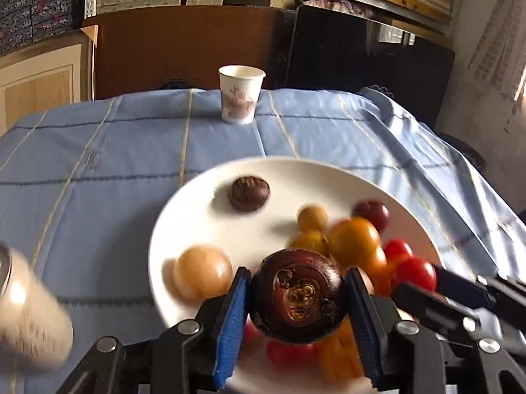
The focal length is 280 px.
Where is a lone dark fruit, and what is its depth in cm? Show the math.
Location: (249, 193)
Opposite edges: (230, 188), (266, 200)
Size in the image = √((266 - 230)² + (200 - 188)²) = 38 px
Physical size ≈ 3.8 cm
Depth = focal length × physical size / size in the image = 280 × 3.8 / 38 = 28.0 cm
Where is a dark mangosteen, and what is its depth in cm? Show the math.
Location: (299, 296)
Opposite edges: (249, 300), (342, 292)
Size in the image = √((342 - 249)² + (300 - 292)²) = 93 px
Physical size ≈ 3.8 cm
Depth = focal length × physical size / size in the image = 280 × 3.8 / 93 = 11.4 cm
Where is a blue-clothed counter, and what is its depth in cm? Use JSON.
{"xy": [87, 161], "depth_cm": 29.9}
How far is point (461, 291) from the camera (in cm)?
15.4
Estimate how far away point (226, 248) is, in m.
0.243
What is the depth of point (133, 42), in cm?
87.5
